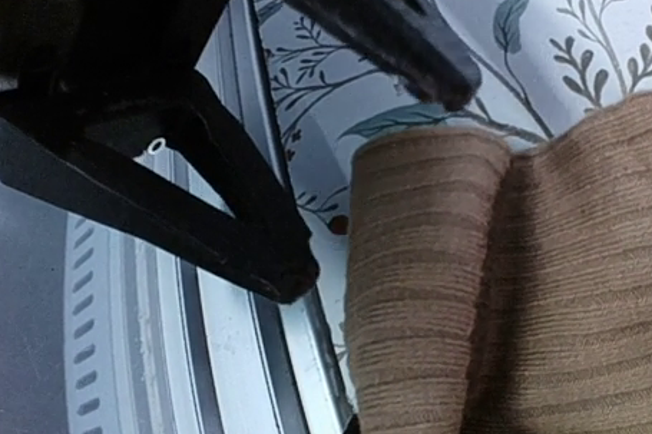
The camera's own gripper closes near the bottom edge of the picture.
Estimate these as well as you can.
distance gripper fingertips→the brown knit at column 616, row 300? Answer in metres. 0.051
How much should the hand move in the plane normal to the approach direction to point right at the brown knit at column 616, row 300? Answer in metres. right: 0.043 / up: 0.027
